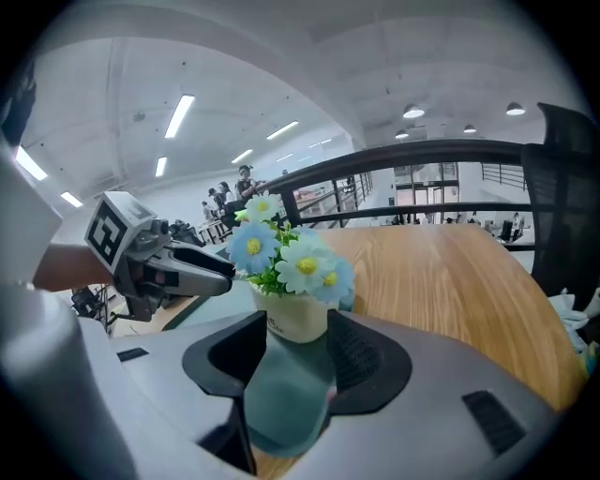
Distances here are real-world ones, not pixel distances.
point-to-point distance pixel column 238, row 290–pixel column 258, row 151: 6.1 m
range to pixel column 238, row 290: 0.3 m
range to pixel column 353, row 204: 2.9 m
pixel column 258, row 151 range from camera: 5.0 m
depth to pixel column 234, row 134: 4.0 m
